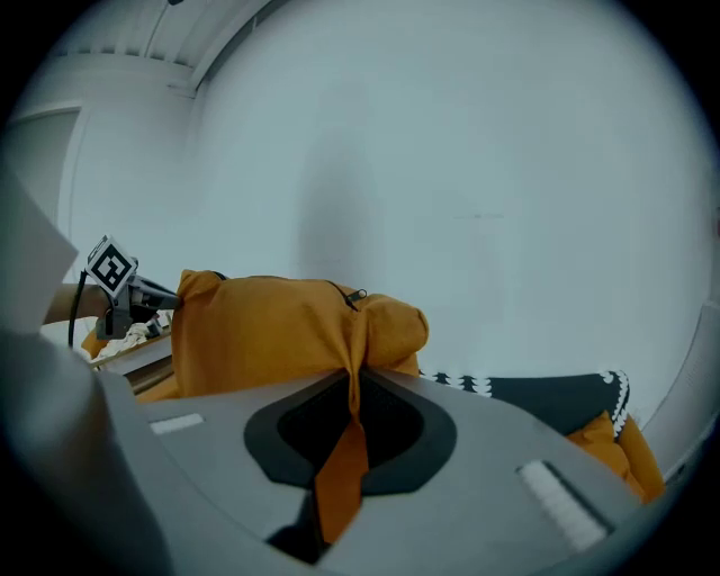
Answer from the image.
the point at (440, 279) distance to camera (cm) = 34.6
distance from camera to the point at (228, 227) (cm) = 68.1
the point at (368, 167) depth estimate (cm) = 35.1
which farther the point at (496, 324) or the point at (242, 155) = point at (242, 155)
the point at (441, 279) range from camera (cm) = 34.4
3D distance between the point at (295, 204) and the point at (440, 279) (cm) = 45.6
the point at (295, 204) depth value (cm) = 47.1
